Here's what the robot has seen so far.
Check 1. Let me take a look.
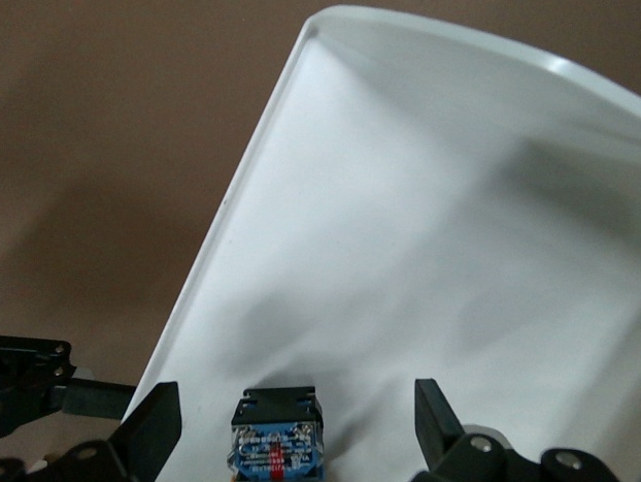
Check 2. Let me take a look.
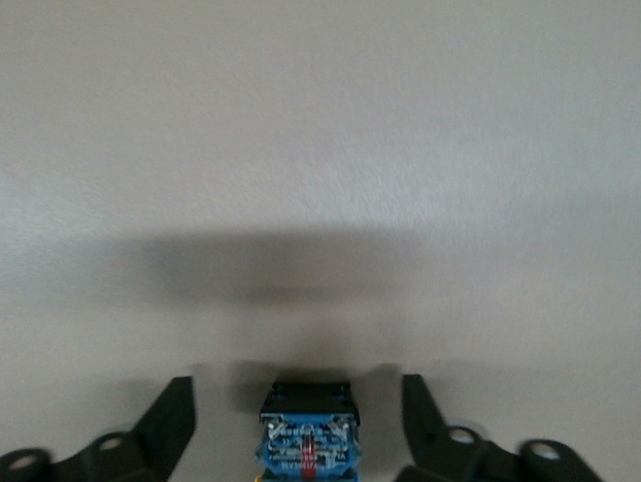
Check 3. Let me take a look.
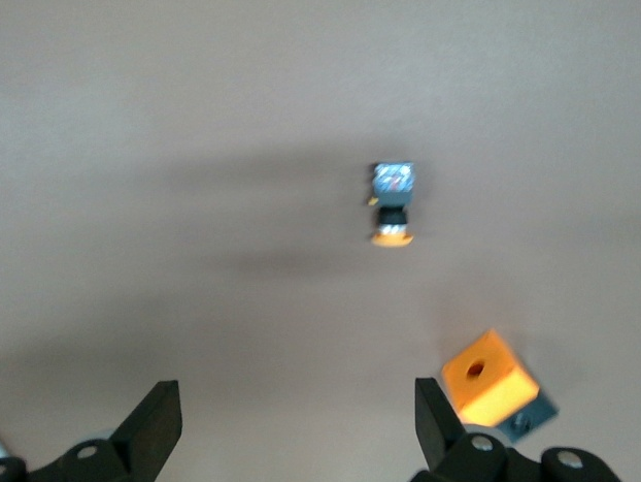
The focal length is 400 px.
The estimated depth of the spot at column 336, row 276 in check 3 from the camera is 428 mm.
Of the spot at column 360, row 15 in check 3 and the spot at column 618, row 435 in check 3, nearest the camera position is the spot at column 360, row 15 in check 3.
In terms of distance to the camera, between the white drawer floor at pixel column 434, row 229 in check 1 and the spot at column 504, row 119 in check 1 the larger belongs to the white drawer floor at pixel column 434, row 229 in check 1.
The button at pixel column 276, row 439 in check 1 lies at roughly 184 mm from the camera.
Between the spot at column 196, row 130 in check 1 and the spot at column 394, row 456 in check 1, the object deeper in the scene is the spot at column 196, row 130 in check 1.
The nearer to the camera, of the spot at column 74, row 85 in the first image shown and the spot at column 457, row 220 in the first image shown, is the spot at column 457, row 220 in the first image shown.
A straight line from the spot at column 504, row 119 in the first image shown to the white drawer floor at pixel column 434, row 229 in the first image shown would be 61 mm long.
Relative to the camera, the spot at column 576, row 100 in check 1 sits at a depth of 116 mm.
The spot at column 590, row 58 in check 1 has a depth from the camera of 364 mm.
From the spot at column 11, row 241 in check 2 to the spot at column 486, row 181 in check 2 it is 193 mm.
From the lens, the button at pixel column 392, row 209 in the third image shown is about 383 mm away.
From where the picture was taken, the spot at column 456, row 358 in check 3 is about 440 mm away.
